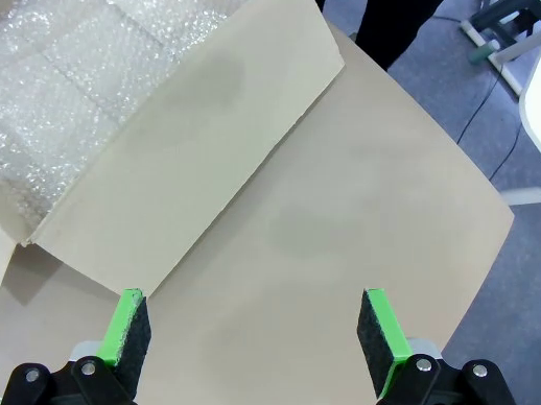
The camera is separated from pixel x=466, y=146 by 1.52 m.
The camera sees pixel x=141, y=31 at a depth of 0.37 m.
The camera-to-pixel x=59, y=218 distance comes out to 0.27 m.
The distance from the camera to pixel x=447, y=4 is 1.59 m.
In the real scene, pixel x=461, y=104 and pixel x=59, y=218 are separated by 1.70 m, point to point.
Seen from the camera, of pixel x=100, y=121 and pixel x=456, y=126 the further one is pixel x=456, y=126.
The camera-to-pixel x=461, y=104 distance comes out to 1.54 m.
